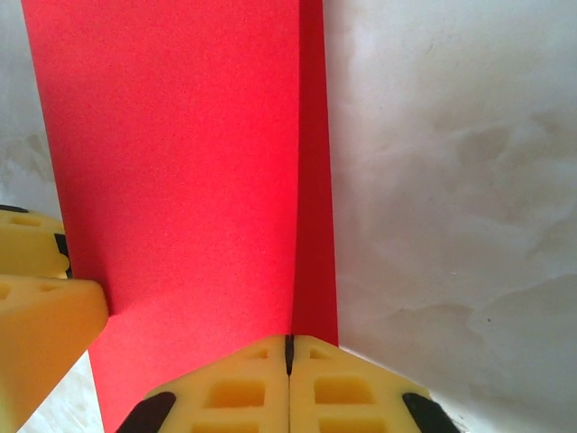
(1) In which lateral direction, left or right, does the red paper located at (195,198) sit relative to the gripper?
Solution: left
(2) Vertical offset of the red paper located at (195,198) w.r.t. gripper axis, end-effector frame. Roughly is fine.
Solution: up: 3 cm
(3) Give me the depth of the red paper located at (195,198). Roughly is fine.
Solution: 10 cm
